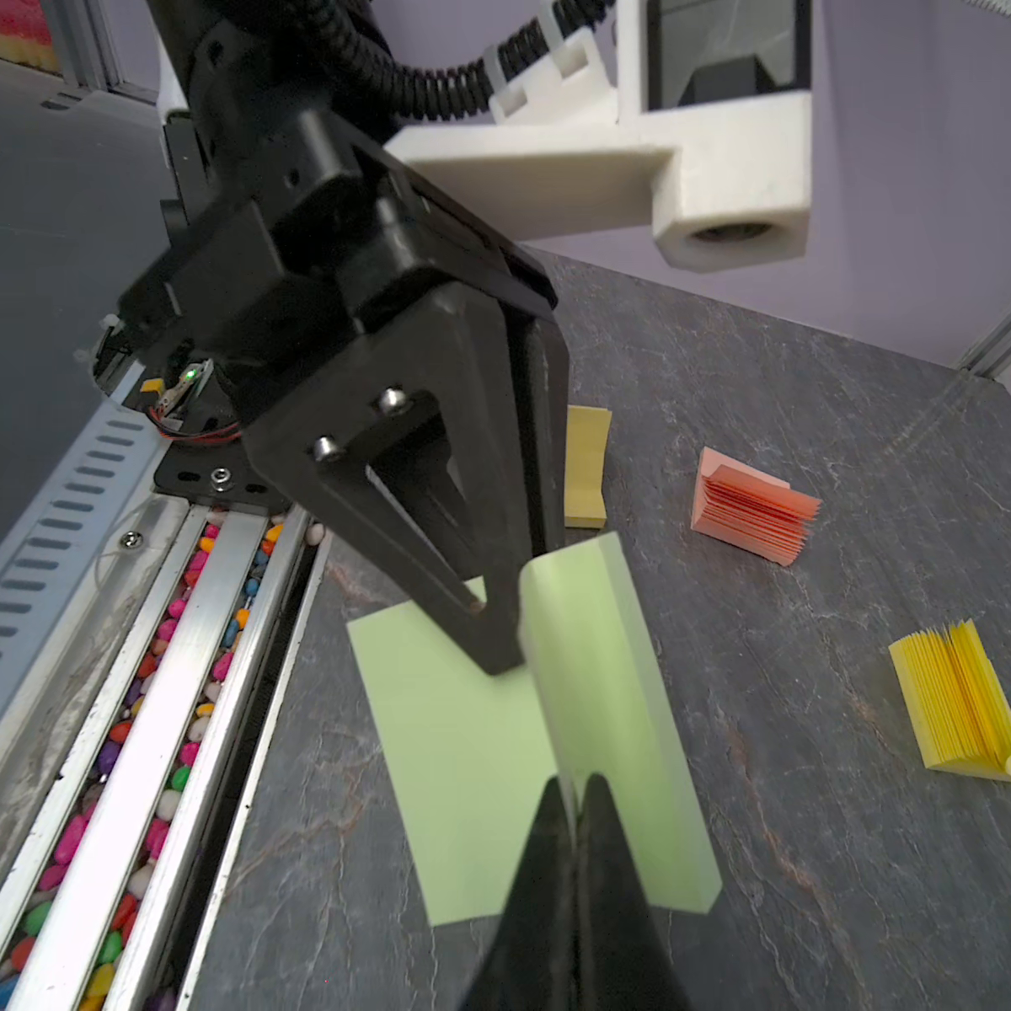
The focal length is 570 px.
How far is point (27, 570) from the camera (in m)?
0.276
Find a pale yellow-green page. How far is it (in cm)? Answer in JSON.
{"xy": [584, 633], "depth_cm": 10.7}
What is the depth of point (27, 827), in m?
0.224
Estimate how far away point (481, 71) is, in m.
0.125
